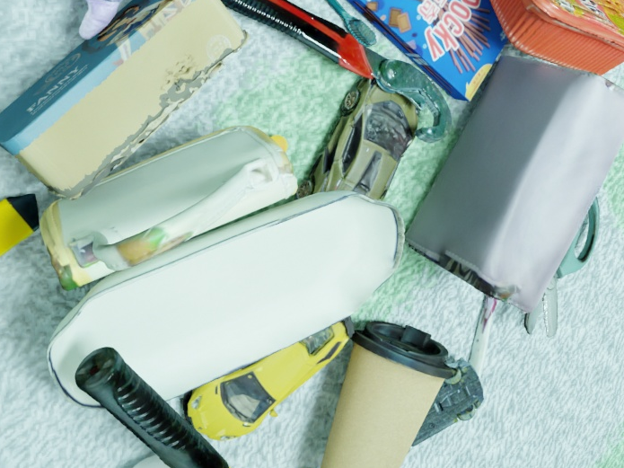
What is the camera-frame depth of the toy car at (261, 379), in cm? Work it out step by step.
Edges: (183, 408), (353, 329)
Real size across the line of sight ≈ 15.4 cm
Size in pixels = sqrt((353 - 183)^2 + (408 - 329)^2) = 187 px
Focal length ≈ 820 px
Distance from the camera = focal length * real size / size in pixels = 820 * 15.4 / 187 = 67.5 cm
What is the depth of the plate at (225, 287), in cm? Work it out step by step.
Edges: (54, 375), (403, 222)
Real size across the line of sight ≈ 27.6 cm
Size in pixels = sqrt((403 - 54)^2 + (375 - 222)^2) = 381 px
Distance from the camera = focal length * real size / size in pixels = 820 * 27.6 / 381 = 59.4 cm
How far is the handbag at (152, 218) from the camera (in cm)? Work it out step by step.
Edges: (47, 251), (287, 145)
Real size across the line of sight ≈ 17.1 cm
Size in pixels = sqrt((287 - 47)^2 + (251 - 145)^2) = 262 px
Distance from the camera = focal length * real size / size in pixels = 820 * 17.1 / 262 = 53.5 cm
